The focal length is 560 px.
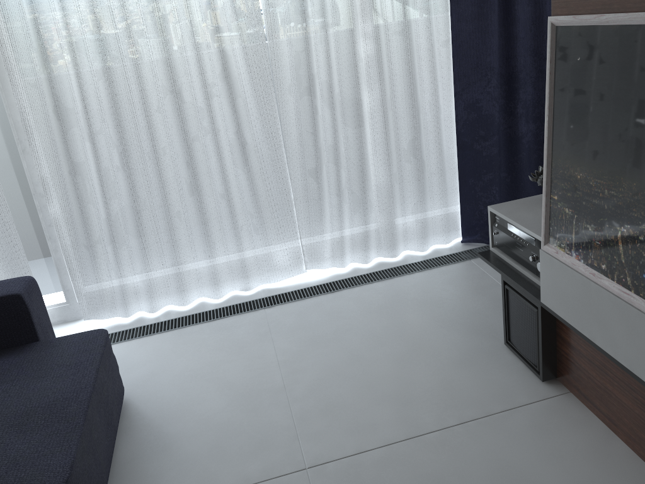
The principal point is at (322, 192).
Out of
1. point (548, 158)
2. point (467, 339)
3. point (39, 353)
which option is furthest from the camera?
point (467, 339)

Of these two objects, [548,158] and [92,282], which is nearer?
[548,158]

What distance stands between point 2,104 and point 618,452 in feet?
8.96

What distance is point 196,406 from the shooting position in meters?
2.05

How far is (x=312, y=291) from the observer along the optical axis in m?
2.83

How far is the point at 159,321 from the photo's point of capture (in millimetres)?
2695

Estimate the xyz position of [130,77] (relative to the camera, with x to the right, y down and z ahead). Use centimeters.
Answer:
(-86, -51, 248)

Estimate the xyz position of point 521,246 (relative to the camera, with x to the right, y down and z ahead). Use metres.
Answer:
(0.71, 0.19, 1.99)

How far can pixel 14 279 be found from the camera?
2137mm

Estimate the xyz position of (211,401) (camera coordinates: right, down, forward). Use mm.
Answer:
(-413, 777, 2064)

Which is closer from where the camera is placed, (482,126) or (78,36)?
(78,36)

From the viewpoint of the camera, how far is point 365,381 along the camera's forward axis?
205 cm

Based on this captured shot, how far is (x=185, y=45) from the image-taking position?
2513mm

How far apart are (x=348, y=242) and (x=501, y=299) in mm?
837

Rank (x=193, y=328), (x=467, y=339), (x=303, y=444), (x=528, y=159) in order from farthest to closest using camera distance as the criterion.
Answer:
1. (x=528, y=159)
2. (x=193, y=328)
3. (x=467, y=339)
4. (x=303, y=444)

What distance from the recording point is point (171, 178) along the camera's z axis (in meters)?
2.64

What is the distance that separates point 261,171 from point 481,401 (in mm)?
1447

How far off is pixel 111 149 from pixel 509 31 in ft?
6.64

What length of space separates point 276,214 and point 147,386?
999mm

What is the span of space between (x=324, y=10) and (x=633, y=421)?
1984 millimetres

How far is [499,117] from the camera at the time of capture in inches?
116

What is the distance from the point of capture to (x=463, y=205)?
9.94ft

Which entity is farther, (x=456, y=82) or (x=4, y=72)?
(x=456, y=82)
